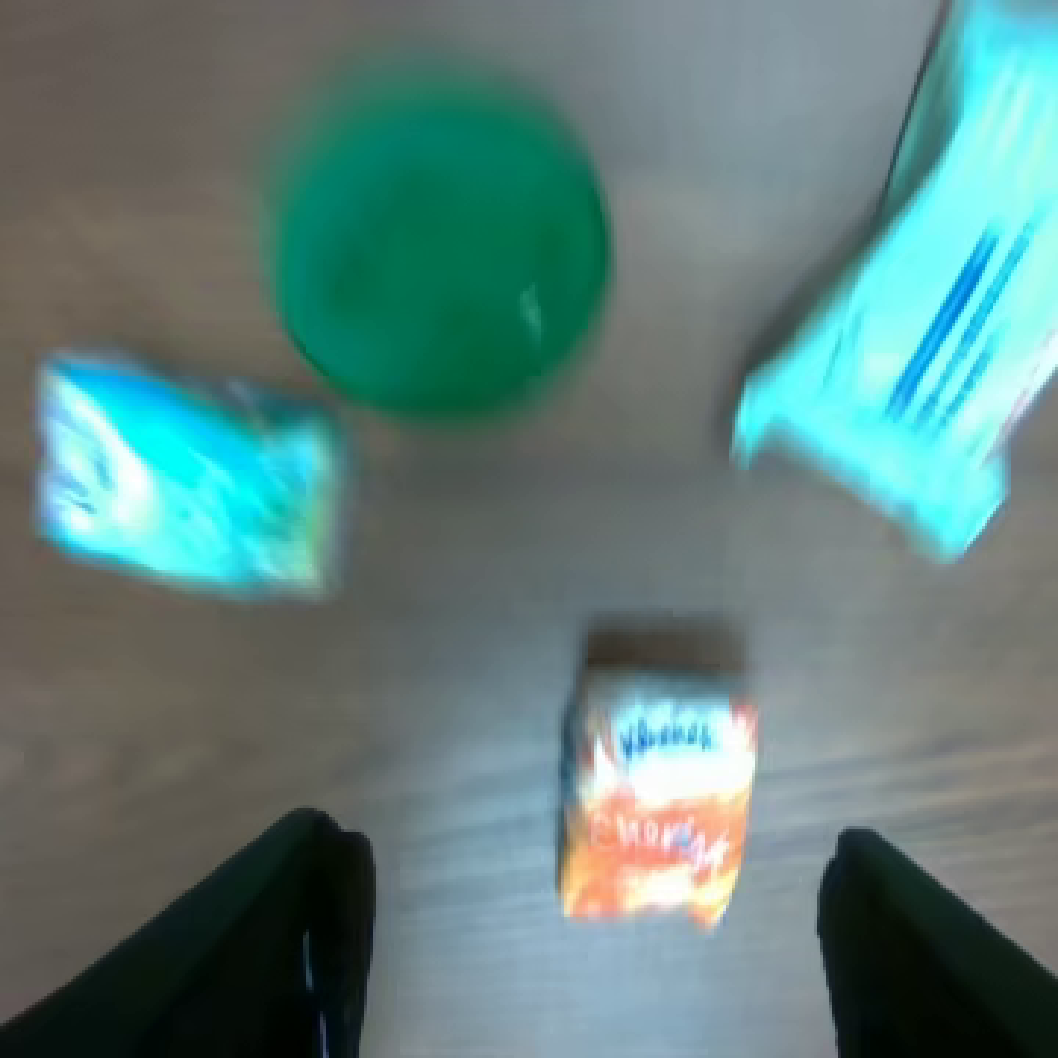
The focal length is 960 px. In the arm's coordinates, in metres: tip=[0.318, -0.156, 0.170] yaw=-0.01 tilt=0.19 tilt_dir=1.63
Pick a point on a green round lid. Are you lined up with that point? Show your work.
Green round lid: at (433, 236)
Going straight down, the gripper lands at: (597, 479)
Error right in the picture: about -0.030 m
Error up in the picture: about 0.064 m
Picture right, in the arm's axes = (cos(yaw), sin(yaw)) = (cos(-0.01), sin(-0.01)) = (1.000, -0.010)
Picture up, in the arm's axes = (-sin(yaw), cos(yaw)) = (0.010, 1.000)
Move = error right * picture right + error up * picture up = -0.030 * (1.000, -0.010) + 0.064 * (0.010, 1.000) = (-0.029, 0.064) m
Goal = tip + move = (0.318, -0.156) + (-0.029, 0.064) = (0.289, -0.092) m
Length of the move = sqrt((-0.029)^2 + 0.064^2) = 0.070 m
Lined up (within 0.02 m)? 0.070 >= 0.02, so no
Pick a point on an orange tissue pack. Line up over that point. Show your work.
Orange tissue pack: at (662, 724)
Going straight down, the gripper lands at: (597, 479)
Error right in the picture: about 0.018 m
Error up in the picture: about -0.059 m
Picture right, in the arm's axes = (cos(yaw), sin(yaw)) = (cos(-0.01), sin(-0.01)) = (1.000, -0.010)
Picture up, in the arm's axes = (-sin(yaw), cos(yaw)) = (0.010, 1.000)
Move = error right * picture right + error up * picture up = 0.018 * (1.000, -0.010) + (-0.059) * (0.010, 1.000) = (0.017, -0.059) m
Goal = tip + move = (0.318, -0.156) + (0.017, -0.059) = (0.335, -0.215) m
Length of the move = sqrt(0.017^2 + (-0.059)^2) = 0.061 m
Lined up to begin with (within 0.02 m)? 0.061 >= 0.02, so no
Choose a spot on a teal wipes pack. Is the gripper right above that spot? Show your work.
Teal wipes pack: at (192, 468)
Going straight down, the gripper lands at: (597, 479)
Error right in the picture: about -0.103 m
Error up in the picture: about 0.008 m
Picture right, in the arm's axes = (cos(yaw), sin(yaw)) = (cos(-0.01), sin(-0.01)) = (1.000, -0.010)
Picture up, in the arm's axes = (-sin(yaw), cos(yaw)) = (0.010, 1.000)
Move = error right * picture right + error up * picture up = -0.103 * (1.000, -0.010) + 0.008 * (0.010, 1.000) = (-0.103, 0.009) m
Goal = tip + move = (0.318, -0.156) + (-0.103, 0.009) = (0.215, -0.147) m
Length of the move = sqrt((-0.103)^2 + 0.009^2) = 0.103 m
Lined up (within 0.02 m)? 0.103 >= 0.02, so no
